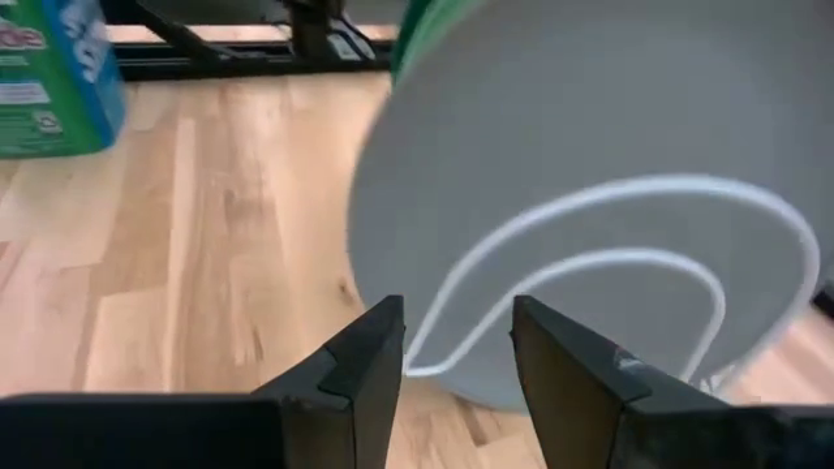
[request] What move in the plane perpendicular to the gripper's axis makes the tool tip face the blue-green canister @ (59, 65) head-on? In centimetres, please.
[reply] left by 31.4 centimetres, up by 6.7 centimetres
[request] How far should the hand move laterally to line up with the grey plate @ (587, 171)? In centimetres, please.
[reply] right by 6.3 centimetres
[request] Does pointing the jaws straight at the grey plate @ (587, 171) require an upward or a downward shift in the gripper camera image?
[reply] up
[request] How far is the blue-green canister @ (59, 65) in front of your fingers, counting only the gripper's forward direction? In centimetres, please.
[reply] 28.0 centimetres
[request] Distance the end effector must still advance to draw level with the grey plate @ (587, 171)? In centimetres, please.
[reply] 8.6 centimetres
